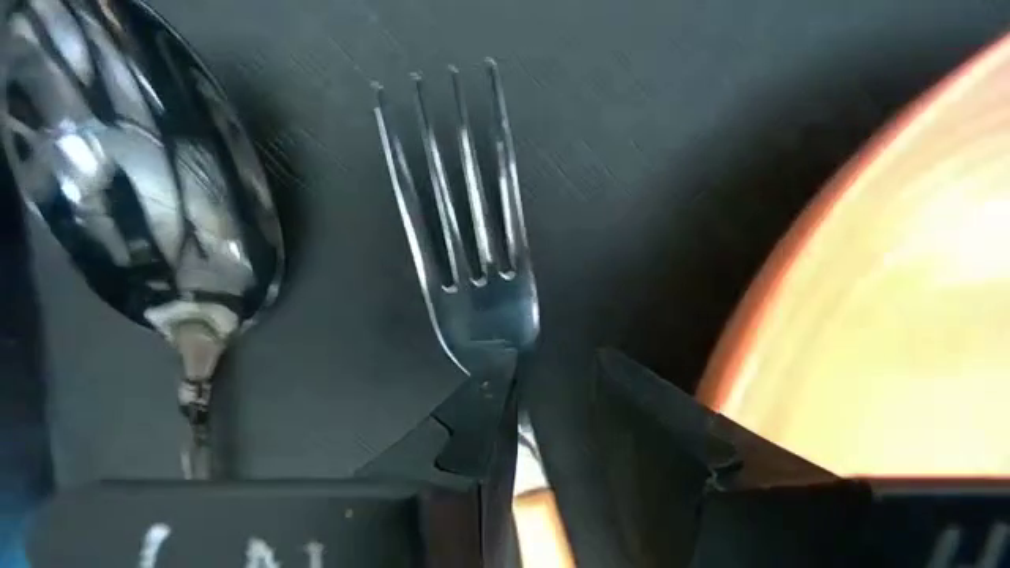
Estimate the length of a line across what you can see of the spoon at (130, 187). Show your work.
True span ≈ 3.9 cm
Edge pixels: (59, 241), (233, 111)
Apparent span = √((233 - 59)² + (241 - 111)²) = 217 px
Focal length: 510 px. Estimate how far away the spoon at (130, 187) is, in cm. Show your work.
Depth = focal length · true span / apparent span = 510 · 3.9 / 217 = 9.2 cm
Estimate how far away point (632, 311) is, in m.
0.122
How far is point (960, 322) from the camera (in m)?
0.121
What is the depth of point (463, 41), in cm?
10.7
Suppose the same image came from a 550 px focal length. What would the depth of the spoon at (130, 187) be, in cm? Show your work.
Depth = focal length · true span / apparent span = 550 · 3.9 / 217 = 9.9 cm
